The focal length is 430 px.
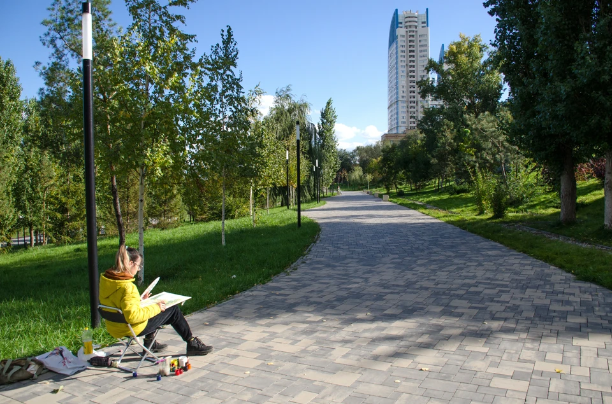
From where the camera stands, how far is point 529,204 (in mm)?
19391

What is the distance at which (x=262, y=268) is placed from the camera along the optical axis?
8.54m

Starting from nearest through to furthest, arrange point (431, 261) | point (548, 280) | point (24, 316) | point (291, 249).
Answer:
point (24, 316) < point (548, 280) < point (431, 261) < point (291, 249)

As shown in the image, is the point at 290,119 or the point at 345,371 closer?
the point at 345,371

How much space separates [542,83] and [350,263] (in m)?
7.66

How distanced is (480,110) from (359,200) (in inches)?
528

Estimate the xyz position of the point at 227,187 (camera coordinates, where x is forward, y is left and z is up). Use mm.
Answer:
(13914, 2563, 477)

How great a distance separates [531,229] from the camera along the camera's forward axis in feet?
42.8

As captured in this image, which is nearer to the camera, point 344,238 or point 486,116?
point 344,238

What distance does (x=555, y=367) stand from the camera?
11.9ft

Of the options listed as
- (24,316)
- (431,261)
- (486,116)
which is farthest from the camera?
(486,116)

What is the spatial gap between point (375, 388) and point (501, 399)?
0.91 meters

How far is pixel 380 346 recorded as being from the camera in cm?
424

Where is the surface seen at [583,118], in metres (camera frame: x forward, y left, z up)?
(10.27, -6.67, 2.01)

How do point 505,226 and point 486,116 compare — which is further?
point 486,116

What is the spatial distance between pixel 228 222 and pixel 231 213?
7212 mm

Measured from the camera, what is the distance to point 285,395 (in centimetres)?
329

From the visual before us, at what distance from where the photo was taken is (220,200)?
17125mm

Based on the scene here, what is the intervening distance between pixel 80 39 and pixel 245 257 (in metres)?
9.86

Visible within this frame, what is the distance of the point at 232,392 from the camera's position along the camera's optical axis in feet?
11.0

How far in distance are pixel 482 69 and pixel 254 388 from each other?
3939 cm

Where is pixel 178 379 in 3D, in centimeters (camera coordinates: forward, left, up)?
(364, 109, -152)

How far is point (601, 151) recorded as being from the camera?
11828 mm
